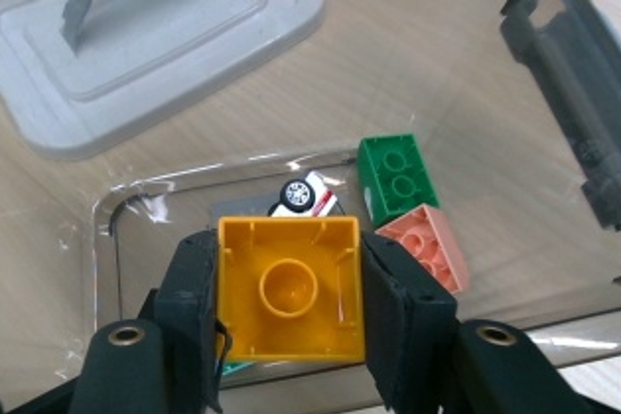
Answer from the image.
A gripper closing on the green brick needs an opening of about 3.5 centimeters.
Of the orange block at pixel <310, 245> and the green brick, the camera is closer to the orange block.
